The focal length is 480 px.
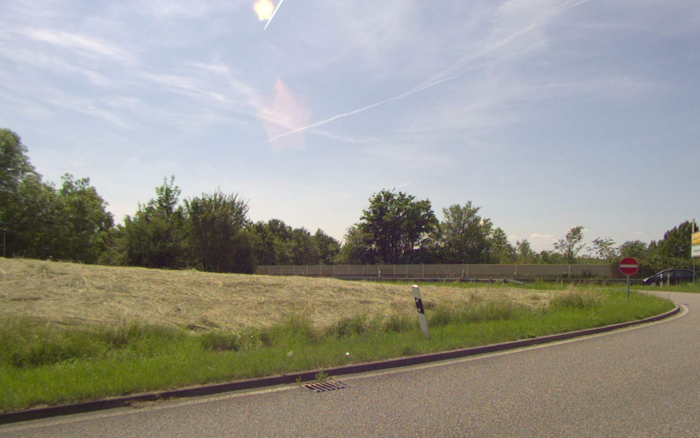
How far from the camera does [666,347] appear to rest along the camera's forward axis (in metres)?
8.08

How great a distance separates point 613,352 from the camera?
24.9 ft

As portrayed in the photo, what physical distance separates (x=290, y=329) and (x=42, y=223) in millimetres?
32603

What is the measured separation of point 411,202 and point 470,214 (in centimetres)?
806

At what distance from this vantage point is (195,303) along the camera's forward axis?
10.4 metres

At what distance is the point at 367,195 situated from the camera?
58439 millimetres

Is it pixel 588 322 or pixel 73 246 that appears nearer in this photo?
pixel 588 322

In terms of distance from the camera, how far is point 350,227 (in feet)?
197

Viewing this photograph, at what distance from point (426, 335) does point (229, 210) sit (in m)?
36.6

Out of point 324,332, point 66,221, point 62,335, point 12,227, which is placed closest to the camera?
point 62,335

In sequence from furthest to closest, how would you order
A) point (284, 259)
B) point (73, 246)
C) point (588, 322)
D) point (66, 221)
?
point (284, 259) → point (73, 246) → point (66, 221) → point (588, 322)

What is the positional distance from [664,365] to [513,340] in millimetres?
2299

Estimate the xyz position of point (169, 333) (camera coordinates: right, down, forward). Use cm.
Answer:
(-307, 188, 808)

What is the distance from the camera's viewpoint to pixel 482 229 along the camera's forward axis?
63204 millimetres

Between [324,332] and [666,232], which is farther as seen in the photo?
[666,232]

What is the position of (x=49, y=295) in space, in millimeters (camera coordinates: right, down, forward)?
(-6026, 1482, 9488)

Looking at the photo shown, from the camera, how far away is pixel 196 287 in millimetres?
11738

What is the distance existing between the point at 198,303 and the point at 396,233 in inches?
2005

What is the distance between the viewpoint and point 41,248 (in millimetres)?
34609

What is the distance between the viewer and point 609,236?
182 ft

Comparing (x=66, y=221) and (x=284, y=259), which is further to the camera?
(x=284, y=259)

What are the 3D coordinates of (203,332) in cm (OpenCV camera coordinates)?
(-267, 198, 865)

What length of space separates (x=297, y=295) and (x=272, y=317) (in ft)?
7.46
